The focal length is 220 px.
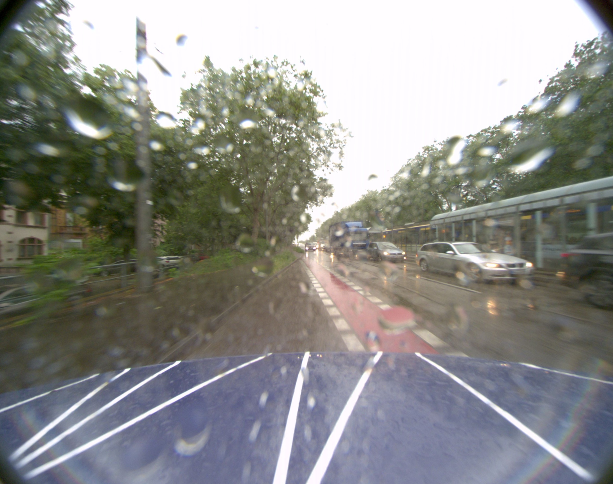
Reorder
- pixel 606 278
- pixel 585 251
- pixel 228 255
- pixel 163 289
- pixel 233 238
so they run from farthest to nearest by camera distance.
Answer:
pixel 233 238
pixel 228 255
pixel 163 289
pixel 585 251
pixel 606 278

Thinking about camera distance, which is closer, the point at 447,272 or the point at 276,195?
the point at 447,272

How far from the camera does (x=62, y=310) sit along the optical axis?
4601 millimetres

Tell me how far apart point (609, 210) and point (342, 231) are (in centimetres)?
1746

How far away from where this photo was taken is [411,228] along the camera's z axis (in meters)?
21.4

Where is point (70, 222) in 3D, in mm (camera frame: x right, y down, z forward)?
(-28735, -2657, 26056)

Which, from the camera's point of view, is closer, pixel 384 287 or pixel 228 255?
pixel 384 287

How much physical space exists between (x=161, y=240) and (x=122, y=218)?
35.2 meters

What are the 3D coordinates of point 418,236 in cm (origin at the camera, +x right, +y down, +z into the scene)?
(1041, -77, 2019)

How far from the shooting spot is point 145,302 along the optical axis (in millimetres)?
6045

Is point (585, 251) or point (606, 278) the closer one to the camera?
point (606, 278)

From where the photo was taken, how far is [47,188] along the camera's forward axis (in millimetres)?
11865

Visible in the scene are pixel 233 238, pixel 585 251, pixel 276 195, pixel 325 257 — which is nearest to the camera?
pixel 585 251

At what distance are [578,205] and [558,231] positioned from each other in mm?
964

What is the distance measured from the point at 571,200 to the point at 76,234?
41.9 metres

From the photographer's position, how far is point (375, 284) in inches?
322

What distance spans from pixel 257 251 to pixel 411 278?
14721mm

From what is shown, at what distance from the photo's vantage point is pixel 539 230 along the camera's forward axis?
785 centimetres

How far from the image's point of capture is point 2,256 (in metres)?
20.3

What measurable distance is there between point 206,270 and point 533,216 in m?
15.6

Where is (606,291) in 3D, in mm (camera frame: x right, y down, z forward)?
(5881, 924, 4233)

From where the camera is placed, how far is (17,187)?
10406mm

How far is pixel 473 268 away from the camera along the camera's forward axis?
7434 mm
